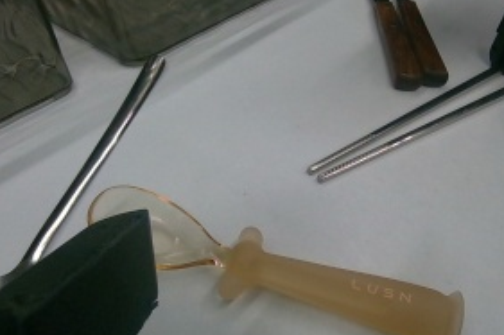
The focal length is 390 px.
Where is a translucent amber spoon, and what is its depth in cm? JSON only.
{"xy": [400, 309], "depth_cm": 12.4}
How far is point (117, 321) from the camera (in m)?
0.074
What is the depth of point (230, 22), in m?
0.254
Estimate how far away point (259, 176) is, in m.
0.175
